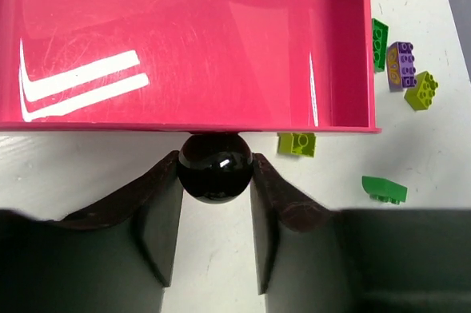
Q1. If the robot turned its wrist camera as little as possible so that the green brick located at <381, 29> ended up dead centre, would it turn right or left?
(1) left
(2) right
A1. 2

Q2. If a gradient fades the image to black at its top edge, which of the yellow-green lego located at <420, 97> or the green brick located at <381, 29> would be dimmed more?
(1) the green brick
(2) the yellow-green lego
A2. 1

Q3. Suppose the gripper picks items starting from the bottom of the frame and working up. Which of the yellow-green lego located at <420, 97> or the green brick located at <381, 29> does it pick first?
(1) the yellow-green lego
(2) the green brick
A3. 1

